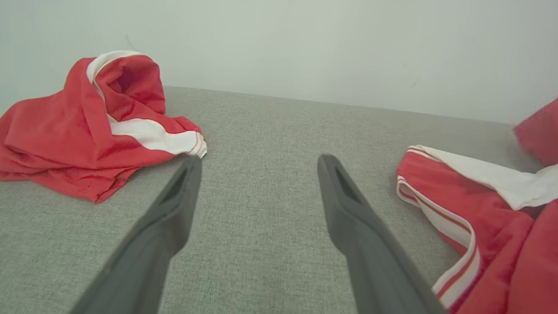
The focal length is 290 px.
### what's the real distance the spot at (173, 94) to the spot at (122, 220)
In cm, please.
25.4

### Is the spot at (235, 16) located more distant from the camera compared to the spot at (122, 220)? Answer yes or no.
yes

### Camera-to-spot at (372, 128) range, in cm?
37.9

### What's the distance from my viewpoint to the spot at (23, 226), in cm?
20.7

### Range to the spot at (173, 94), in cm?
42.5

